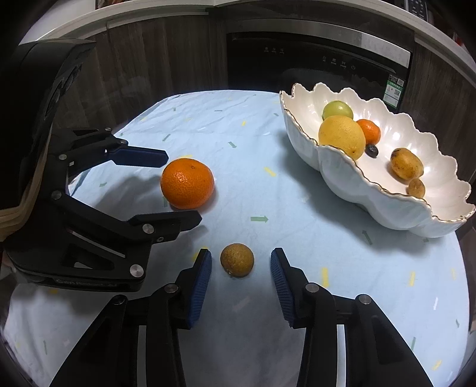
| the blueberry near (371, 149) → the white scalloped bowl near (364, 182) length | 6 in |
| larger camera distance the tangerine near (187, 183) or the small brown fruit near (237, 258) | The tangerine |
